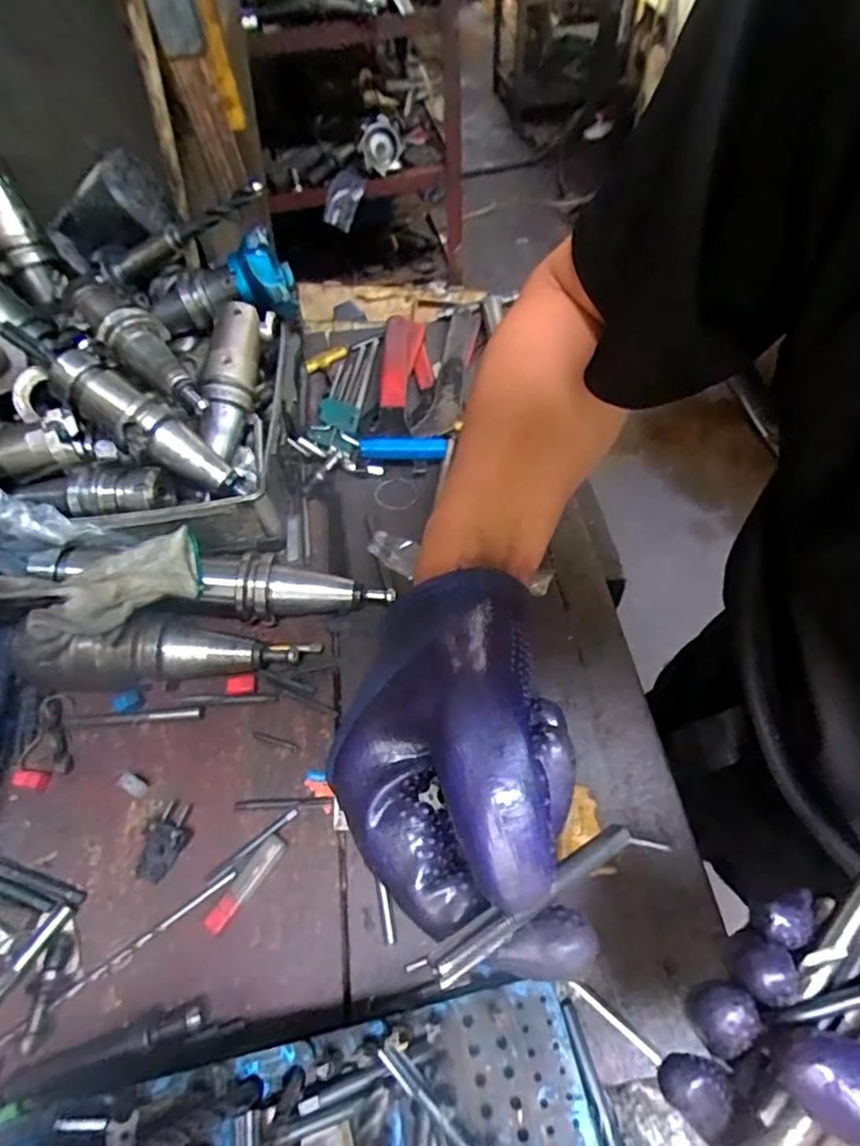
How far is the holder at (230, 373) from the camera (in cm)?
58.1
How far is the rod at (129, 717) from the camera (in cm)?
48.8
